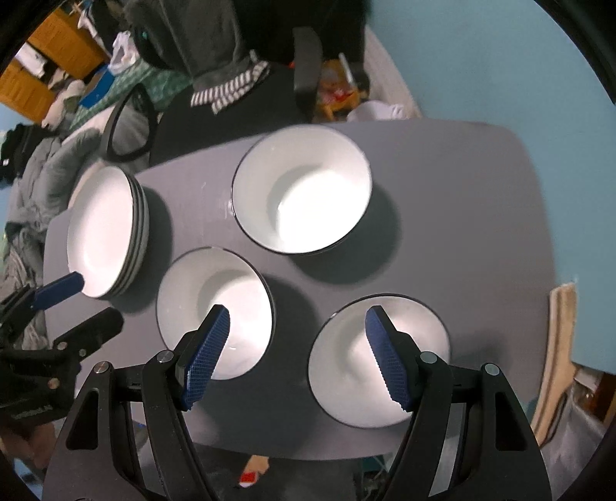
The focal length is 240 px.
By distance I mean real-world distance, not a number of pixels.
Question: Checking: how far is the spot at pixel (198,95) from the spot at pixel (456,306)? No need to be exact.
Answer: Roughly 78 cm in a straight line.

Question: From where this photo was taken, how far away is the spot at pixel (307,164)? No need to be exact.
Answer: It's about 23 cm away.

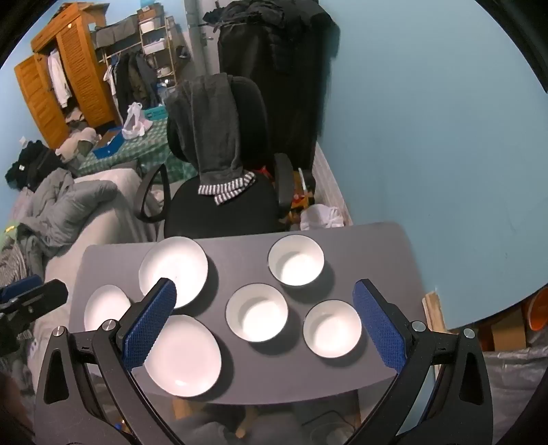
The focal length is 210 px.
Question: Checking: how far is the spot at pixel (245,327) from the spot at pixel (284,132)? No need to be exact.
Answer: Roughly 102 cm in a straight line.

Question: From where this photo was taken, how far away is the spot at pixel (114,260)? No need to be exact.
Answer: It's about 48 cm away.

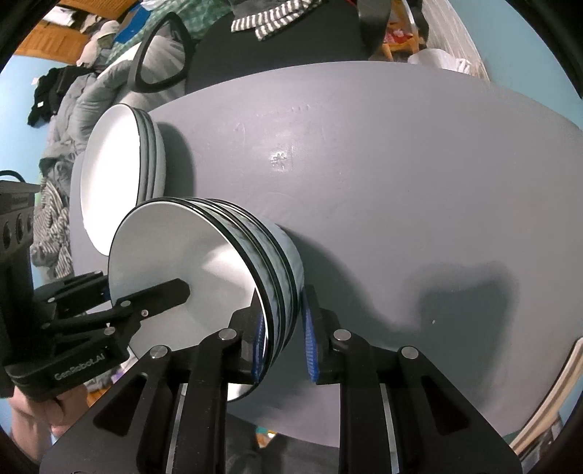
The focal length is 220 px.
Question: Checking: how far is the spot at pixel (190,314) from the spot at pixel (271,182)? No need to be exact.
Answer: Roughly 12 cm in a straight line.

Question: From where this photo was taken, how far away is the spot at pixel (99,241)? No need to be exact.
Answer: It's about 22 cm away.

